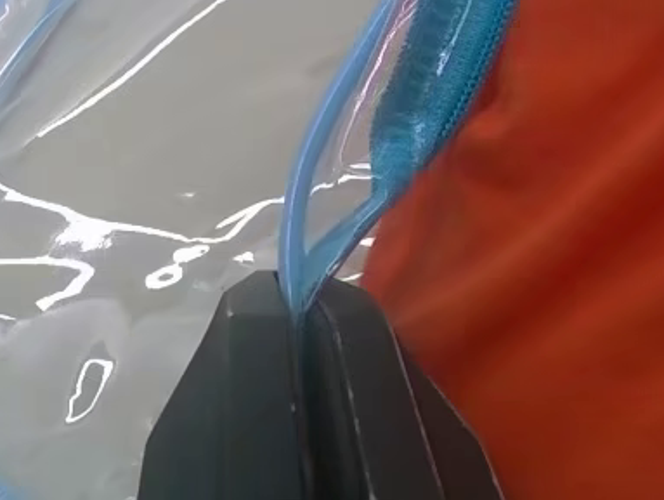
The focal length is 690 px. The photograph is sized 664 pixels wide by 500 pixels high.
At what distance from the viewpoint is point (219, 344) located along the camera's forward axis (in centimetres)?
7.3

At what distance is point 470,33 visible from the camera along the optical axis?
0.104 meters

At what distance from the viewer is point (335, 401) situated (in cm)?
6.9

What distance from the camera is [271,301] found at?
82 mm

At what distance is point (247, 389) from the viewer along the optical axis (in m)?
0.066

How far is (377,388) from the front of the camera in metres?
0.069

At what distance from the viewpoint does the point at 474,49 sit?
10.4cm

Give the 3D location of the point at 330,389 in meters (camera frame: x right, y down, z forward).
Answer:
(0.000, 0.015, 0.071)

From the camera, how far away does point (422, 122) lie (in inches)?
4.11

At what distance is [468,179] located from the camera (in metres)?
0.099
